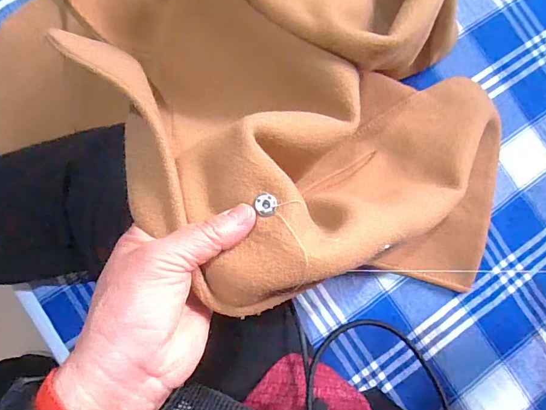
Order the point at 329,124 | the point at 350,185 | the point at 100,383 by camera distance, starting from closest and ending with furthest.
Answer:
the point at 100,383
the point at 329,124
the point at 350,185

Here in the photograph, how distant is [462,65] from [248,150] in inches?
16.31

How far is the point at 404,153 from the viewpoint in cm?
43.5

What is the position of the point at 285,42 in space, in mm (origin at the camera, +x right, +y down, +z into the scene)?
(11, -137, 330)

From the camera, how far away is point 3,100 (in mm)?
442

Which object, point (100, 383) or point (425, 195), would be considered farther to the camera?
point (425, 195)

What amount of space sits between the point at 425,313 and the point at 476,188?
0.163 meters

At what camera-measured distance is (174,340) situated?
20.2cm

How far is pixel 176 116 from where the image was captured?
1.116ft

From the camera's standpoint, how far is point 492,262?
0.487 metres

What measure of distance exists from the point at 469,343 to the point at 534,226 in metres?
0.171

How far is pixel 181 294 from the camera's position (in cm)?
20.1

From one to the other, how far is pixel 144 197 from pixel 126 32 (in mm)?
218

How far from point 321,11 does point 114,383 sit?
0.279 meters

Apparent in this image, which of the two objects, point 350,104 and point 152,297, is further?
point 350,104

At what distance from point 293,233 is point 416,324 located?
0.314 m

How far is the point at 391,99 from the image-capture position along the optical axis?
47.4cm

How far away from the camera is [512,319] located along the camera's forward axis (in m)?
0.480

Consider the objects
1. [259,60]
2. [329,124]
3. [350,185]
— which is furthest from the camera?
[350,185]

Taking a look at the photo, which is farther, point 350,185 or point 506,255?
point 506,255

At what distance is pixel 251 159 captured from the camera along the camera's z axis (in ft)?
0.745

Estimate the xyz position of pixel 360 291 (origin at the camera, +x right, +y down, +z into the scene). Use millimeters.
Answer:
(104, 103, 467)

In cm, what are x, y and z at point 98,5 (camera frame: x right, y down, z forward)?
(-15.5, -17.6, 34.4)
